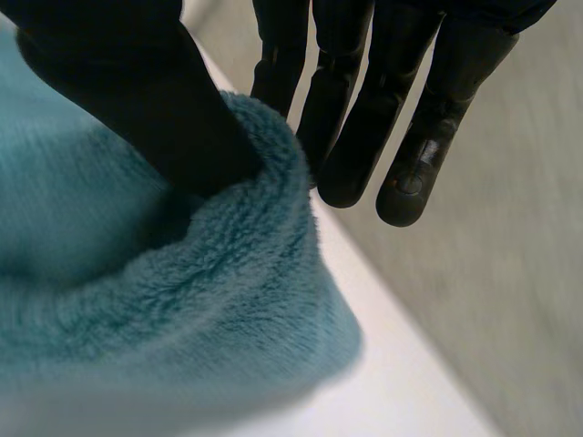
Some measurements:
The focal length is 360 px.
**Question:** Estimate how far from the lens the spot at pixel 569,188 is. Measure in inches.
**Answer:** ~18.9 in.

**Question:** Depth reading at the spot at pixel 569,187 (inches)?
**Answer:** ~18.9 in.

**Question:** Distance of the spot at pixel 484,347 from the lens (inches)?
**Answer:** ~20.9 in.

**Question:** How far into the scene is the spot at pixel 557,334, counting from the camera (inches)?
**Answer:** ~19.1 in.

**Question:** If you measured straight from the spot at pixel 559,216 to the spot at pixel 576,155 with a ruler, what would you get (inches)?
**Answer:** ~3.3 in.

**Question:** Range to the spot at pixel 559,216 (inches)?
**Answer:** ~19.1 in.

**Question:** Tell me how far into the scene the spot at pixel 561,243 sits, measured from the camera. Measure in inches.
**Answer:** ~19.1 in.

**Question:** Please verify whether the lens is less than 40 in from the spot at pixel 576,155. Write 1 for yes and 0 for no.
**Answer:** 1

